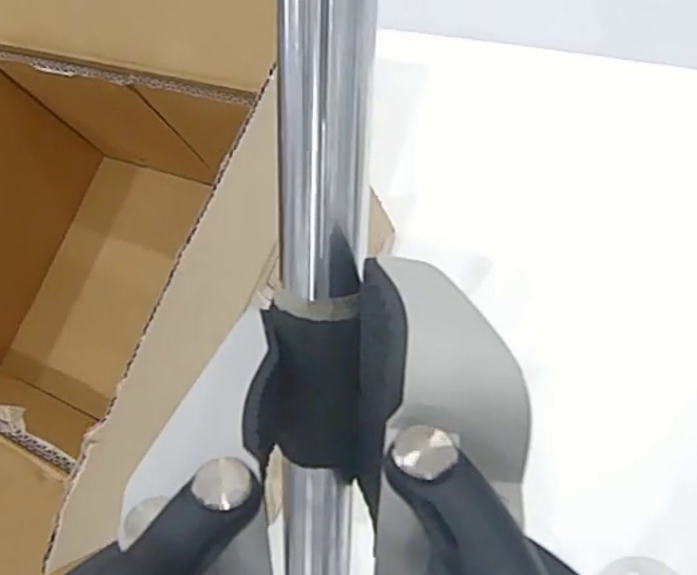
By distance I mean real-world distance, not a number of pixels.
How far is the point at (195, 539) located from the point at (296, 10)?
7.8 centimetres.
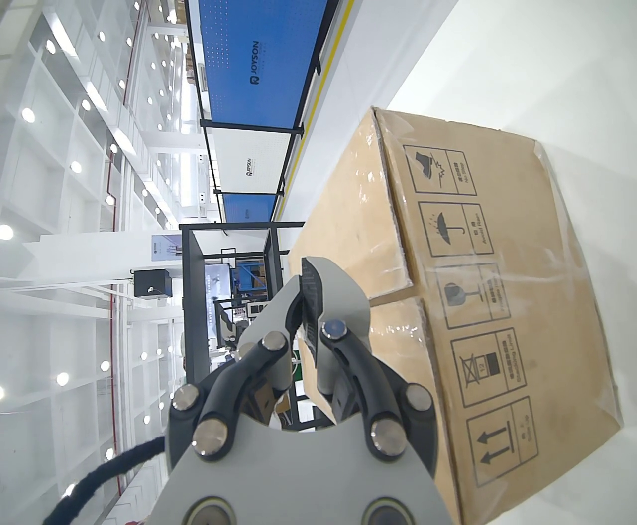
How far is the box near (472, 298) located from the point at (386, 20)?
187.4 centimetres.
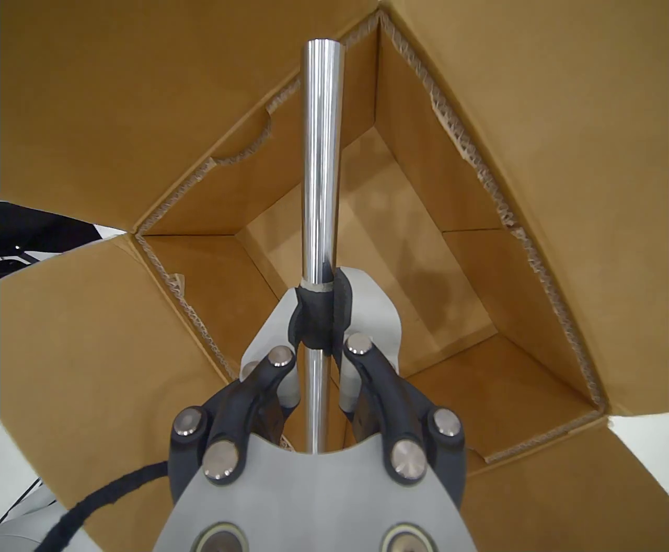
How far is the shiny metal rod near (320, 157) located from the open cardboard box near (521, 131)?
10.7 centimetres.
